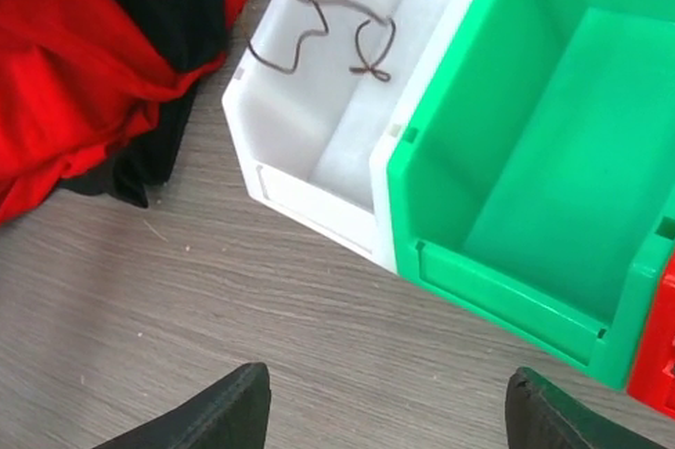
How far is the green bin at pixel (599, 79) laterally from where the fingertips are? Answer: Approximately 4.2 inches right.
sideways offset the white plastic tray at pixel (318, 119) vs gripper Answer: Approximately 1.7 inches left.
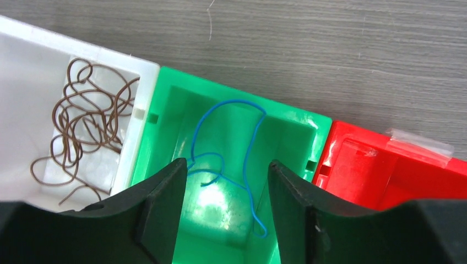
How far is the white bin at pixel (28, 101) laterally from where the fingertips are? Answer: Approximately 6.5 inches left.
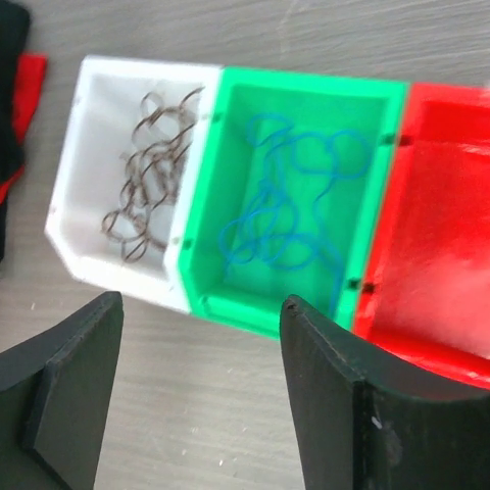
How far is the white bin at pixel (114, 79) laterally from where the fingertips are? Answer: Approximately 2.7 inches left.
